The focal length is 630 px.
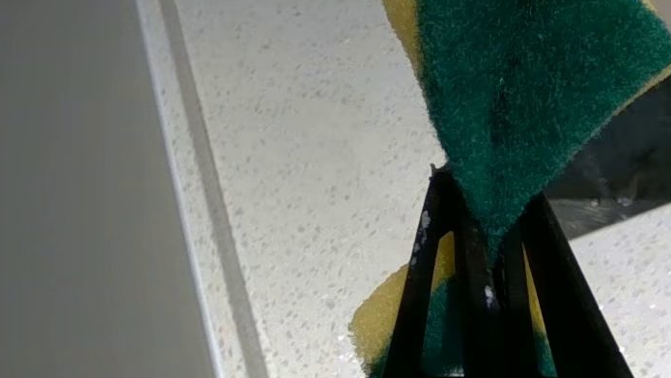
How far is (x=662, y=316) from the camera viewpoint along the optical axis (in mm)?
328

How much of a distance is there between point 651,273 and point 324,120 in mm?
230

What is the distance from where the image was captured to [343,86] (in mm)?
442

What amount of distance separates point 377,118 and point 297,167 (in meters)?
0.063

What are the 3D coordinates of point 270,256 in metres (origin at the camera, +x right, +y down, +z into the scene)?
(-0.038, 0.042, 0.392)

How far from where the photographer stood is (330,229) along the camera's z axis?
1.292 ft

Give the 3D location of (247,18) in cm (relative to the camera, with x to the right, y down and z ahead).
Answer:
(-6.3, -12.5, 48.3)

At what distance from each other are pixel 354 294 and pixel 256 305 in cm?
5.9

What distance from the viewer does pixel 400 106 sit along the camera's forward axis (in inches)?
16.78

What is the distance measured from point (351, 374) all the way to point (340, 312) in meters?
0.037

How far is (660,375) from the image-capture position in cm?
31.5

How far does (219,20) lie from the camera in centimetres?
48.7

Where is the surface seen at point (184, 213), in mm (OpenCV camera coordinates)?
(-82, 14, 365)

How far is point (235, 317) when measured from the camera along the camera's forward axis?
0.341m

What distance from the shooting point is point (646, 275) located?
0.340 metres

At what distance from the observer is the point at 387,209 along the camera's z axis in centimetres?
39.4
